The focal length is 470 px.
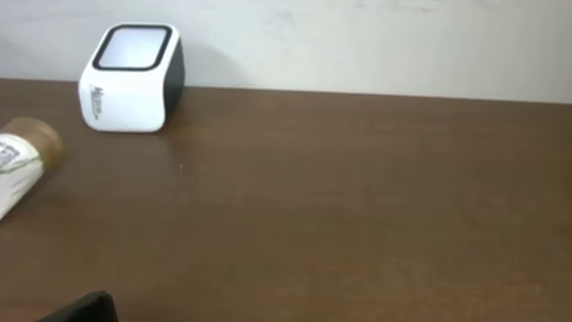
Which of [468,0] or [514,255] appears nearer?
[514,255]

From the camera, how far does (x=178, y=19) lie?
0.609 meters

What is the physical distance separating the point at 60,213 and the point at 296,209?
197mm

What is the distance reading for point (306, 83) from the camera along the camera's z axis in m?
0.630

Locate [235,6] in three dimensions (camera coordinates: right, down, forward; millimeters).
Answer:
(-62, -194, 590)

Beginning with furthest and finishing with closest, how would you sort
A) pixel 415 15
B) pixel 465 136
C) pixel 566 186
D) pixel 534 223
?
pixel 415 15
pixel 465 136
pixel 566 186
pixel 534 223

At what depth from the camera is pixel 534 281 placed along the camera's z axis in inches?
12.53

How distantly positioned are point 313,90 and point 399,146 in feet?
0.589

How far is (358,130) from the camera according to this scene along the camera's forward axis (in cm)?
52.9

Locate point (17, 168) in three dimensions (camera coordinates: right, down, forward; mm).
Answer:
(-208, 5, 393)

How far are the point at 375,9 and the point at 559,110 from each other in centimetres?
27.5

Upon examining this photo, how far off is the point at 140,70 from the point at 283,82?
0.623 feet

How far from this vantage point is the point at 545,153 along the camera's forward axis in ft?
1.547

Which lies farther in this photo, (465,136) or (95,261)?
(465,136)

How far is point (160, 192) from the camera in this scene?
1.433 ft

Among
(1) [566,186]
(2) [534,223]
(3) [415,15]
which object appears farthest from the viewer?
(3) [415,15]

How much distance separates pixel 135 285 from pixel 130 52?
302 mm

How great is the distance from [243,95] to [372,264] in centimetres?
34.7

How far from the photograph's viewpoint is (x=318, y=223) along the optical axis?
38.7 centimetres

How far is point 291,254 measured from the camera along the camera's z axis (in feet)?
1.175

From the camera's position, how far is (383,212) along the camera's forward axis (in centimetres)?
39.7

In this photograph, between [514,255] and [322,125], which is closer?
[514,255]

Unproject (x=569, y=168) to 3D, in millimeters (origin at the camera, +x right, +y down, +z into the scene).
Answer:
(295, 8, 447)
